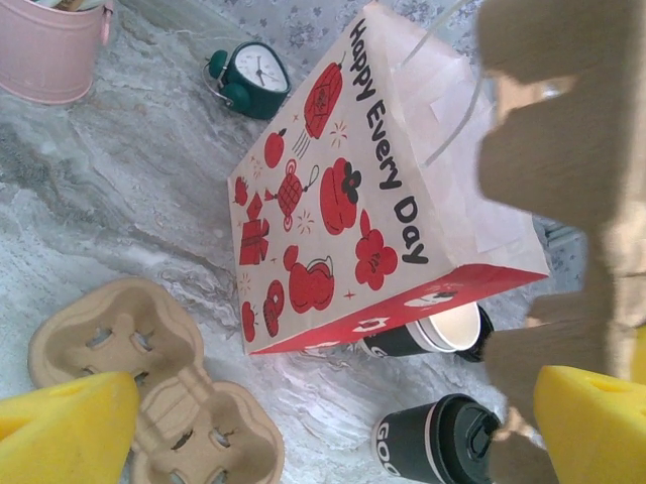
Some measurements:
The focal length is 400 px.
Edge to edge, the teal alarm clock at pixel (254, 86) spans 10.0 cm.
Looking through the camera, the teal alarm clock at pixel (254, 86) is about 49.0 cm away.
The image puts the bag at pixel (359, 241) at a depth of 27.6 cm.
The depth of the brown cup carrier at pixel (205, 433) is 34.2 cm.
